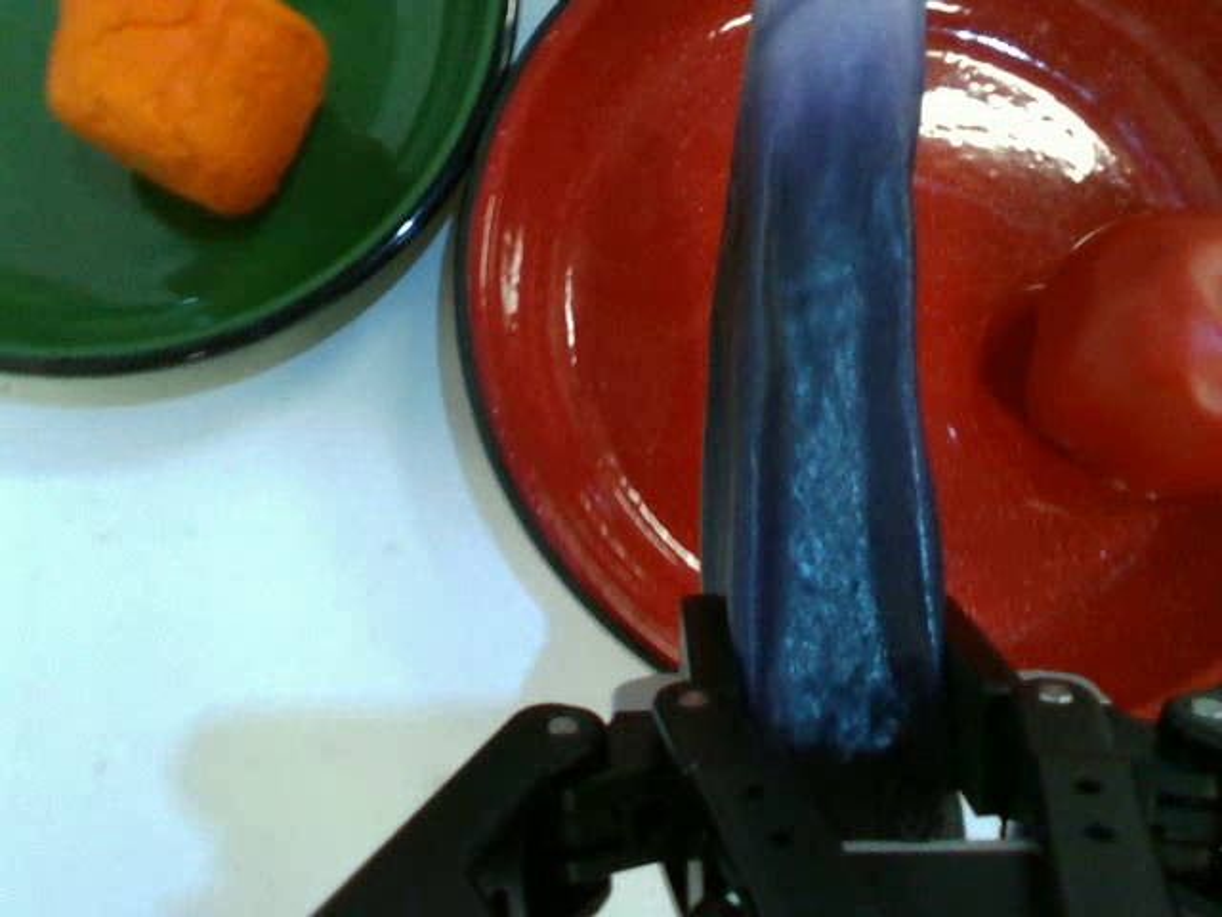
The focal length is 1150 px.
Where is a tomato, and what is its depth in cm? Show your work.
Pixel: (1127, 362)
Edge pixels: (1123, 220), (1123, 486)
Span in the image = 486 - 220 = 266 px
True span ≈ 6.8 cm
Distance from the camera = focal length * true span / span in the image = 1150 * 6.8 / 266 = 29.4 cm
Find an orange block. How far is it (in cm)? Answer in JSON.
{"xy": [197, 90], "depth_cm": 27.3}
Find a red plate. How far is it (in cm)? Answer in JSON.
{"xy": [1072, 109], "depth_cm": 33.8}
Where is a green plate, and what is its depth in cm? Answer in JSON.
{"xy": [125, 277], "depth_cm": 31.5}
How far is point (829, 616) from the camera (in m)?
0.152
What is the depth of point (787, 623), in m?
0.153
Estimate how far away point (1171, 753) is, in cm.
13.8
